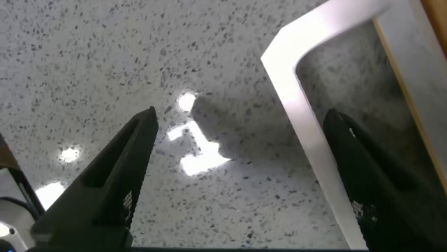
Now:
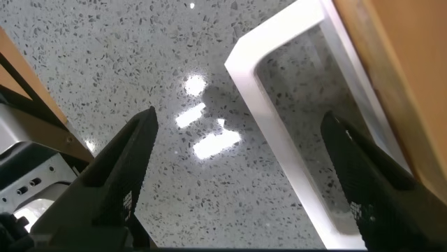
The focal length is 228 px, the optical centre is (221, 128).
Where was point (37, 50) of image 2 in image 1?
out of view
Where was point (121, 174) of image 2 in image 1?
on the gripper
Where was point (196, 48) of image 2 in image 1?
[127, 87]
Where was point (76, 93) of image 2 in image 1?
[15, 115]
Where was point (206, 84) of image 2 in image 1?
hidden
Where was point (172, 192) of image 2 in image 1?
hidden
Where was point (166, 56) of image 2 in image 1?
[100, 91]
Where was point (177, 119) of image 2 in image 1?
hidden
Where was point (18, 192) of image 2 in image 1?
out of view
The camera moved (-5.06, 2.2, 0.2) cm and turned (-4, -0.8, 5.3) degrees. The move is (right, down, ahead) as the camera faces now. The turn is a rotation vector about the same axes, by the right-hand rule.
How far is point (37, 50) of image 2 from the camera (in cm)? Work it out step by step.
Same point in image 1: out of view, so can't triangulate
Depth by eye ~ 18.8 cm
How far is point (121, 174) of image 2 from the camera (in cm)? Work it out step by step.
Same point in image 1: it moves with the camera, so can't triangulate
Depth by eye ~ 8.5 cm
